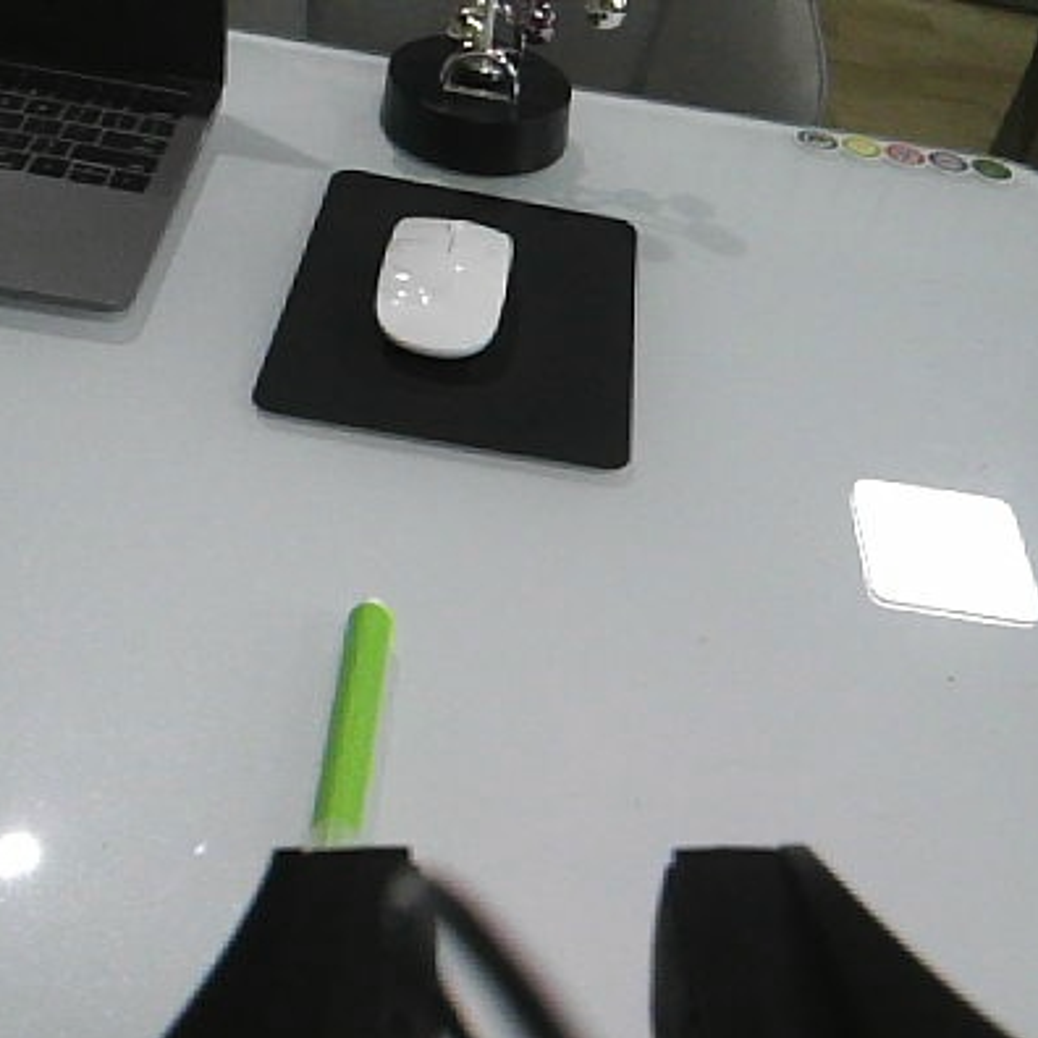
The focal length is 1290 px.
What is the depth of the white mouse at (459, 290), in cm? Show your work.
Physical size ≈ 5.8 cm
Opposite edges: (380, 271), (502, 301)
Size in pixels = sqrt((502 - 380)^2 + (301 - 271)^2) = 126 px
Depth = focal length * physical size / size in pixels = 1290 * 5.8 / 126 = 59.4 cm
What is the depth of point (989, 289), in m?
0.709
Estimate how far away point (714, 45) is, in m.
0.864
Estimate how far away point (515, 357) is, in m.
0.597
